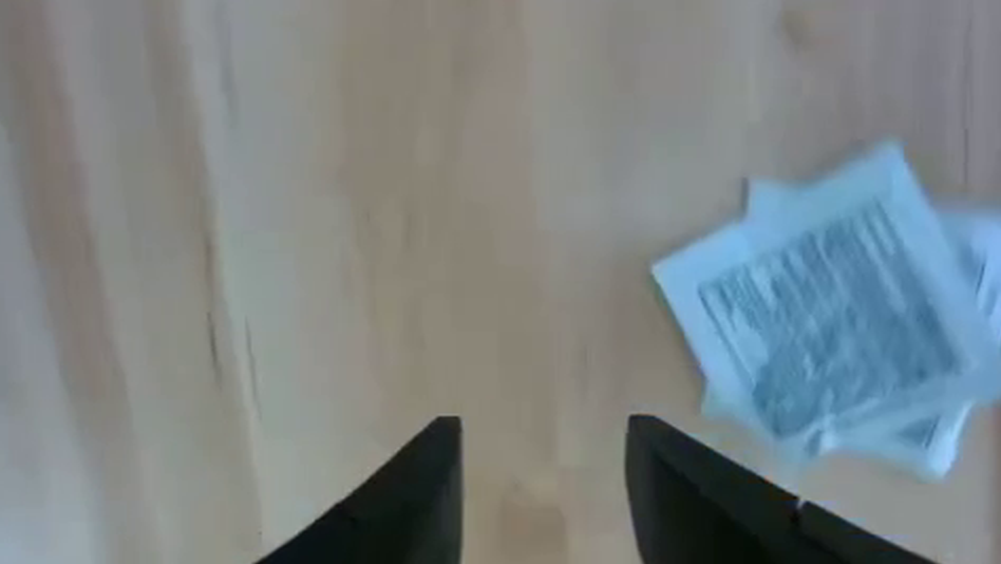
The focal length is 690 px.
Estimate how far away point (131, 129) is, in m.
0.184
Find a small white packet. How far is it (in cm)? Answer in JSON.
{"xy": [843, 343], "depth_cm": 13.3}
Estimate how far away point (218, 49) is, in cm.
17.0
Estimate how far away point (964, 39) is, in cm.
11.9
